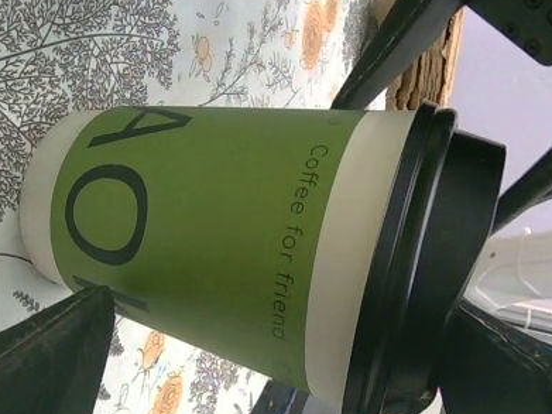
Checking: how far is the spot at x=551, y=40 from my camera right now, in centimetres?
About 19.2 cm from the camera.
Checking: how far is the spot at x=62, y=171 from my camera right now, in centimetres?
About 15.5 cm from the camera.
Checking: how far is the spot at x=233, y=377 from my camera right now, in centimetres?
About 35.4 cm from the camera.
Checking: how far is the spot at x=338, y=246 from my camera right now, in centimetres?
About 11.5 cm from the camera.
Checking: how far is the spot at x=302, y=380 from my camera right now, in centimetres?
About 13.0 cm from the camera.
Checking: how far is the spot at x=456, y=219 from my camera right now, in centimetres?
About 11.2 cm from the camera.
